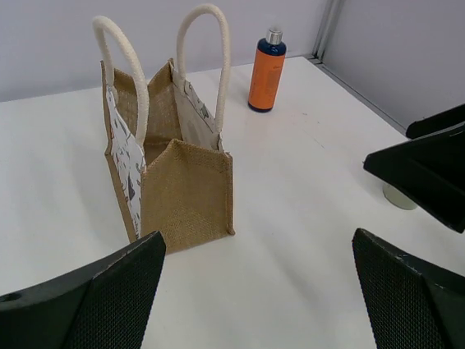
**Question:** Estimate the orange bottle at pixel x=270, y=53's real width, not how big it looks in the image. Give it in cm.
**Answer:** 5.2 centimetres.

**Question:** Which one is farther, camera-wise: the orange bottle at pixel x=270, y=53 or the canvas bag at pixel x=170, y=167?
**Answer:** The orange bottle.

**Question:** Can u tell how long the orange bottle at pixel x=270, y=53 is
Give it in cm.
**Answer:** 15.9 centimetres.

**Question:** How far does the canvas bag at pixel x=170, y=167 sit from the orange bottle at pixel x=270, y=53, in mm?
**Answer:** 338 millimetres.

